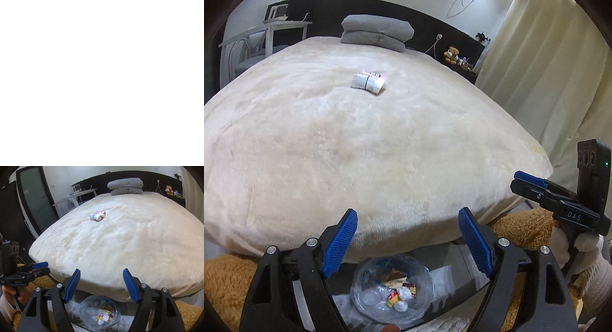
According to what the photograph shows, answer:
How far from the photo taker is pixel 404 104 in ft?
1.09

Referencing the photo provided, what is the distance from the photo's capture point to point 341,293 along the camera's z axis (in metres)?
0.40

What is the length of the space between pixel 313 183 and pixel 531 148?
733 millimetres

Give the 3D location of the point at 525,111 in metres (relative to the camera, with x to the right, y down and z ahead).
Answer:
(1.110, -0.567, 1.123)

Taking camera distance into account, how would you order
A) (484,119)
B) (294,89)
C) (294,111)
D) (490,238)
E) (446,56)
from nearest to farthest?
(490,238) < (294,111) < (294,89) < (484,119) < (446,56)

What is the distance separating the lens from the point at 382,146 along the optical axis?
9.11 inches

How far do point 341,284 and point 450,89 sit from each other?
2.917ft

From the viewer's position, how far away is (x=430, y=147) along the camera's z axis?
10.60 inches

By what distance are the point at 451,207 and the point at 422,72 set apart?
2.222 ft

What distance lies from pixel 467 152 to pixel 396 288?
50.9 centimetres

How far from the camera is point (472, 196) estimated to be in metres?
0.26

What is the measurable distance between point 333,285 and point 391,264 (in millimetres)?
245

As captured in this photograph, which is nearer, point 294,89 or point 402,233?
point 402,233

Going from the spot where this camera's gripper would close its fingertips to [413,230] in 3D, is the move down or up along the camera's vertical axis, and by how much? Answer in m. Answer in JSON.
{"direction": "down", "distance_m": 0.048}

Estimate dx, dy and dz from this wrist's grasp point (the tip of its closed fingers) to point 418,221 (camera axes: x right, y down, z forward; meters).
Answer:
(0.013, 0.034, 0.075)

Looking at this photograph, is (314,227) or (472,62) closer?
(314,227)

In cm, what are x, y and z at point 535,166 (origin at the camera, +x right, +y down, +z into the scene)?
(46.8, -1.6, 44.8)

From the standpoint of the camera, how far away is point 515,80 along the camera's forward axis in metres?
1.28

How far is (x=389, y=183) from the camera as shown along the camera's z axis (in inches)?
8.14

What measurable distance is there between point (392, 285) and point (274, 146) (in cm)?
55.4

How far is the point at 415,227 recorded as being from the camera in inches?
8.10

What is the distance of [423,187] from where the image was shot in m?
0.23

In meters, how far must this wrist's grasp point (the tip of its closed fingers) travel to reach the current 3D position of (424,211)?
0.09

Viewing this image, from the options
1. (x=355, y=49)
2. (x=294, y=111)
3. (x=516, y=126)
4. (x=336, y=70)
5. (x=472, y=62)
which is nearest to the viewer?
(x=294, y=111)

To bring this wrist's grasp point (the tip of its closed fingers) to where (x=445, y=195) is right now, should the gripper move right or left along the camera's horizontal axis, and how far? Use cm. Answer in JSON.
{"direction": "right", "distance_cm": 5.7}

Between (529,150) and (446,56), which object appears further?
(446,56)

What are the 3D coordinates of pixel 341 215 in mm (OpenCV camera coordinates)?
(-76, 51, 162)
